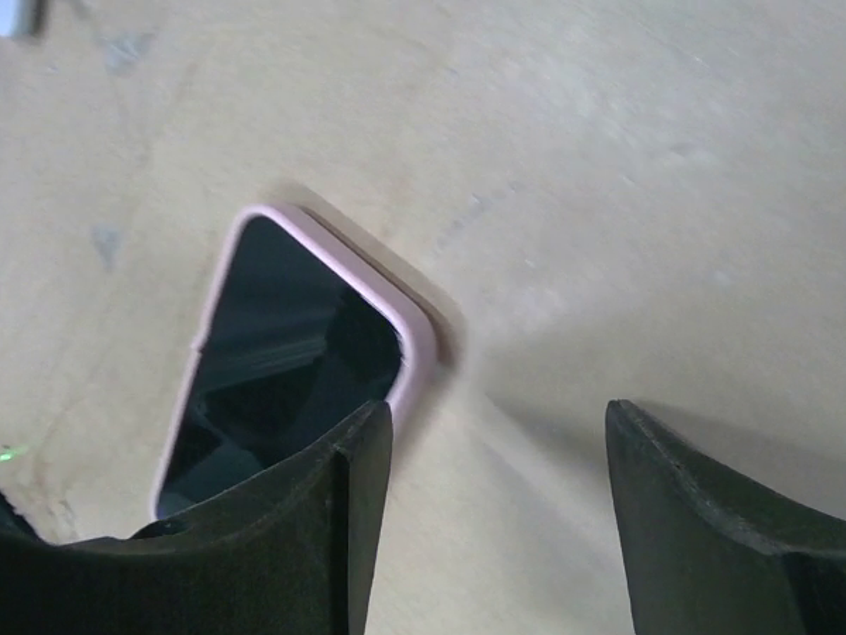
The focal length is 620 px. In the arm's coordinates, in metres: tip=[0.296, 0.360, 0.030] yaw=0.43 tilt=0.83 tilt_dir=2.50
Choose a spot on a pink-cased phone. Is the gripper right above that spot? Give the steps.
Pink-cased phone: at (320, 243)
Spot straight below the gripper: (529, 394)
Offset right in the picture ≈ -0.058 m
Offset up in the picture ≈ 0.040 m
Picture right, in the arm's axes = (cos(yaw), sin(yaw)) = (cos(0.43), sin(0.43)) = (0.909, 0.417)
Picture up, in the arm's axes = (-sin(yaw), cos(yaw)) = (-0.417, 0.909)
Move = offset right × picture right + offset up × picture up = -0.058 × (0.909, 0.417) + 0.040 × (-0.417, 0.909) = (-0.069, 0.012) m
New position = tip + move = (0.296, 0.360) + (-0.069, 0.012) = (0.227, 0.372) m
Length of the move = √((-0.069)² + 0.012²) = 0.070 m
Lined up (within 0.02 m)? 0.070 ≥ 0.02, so no
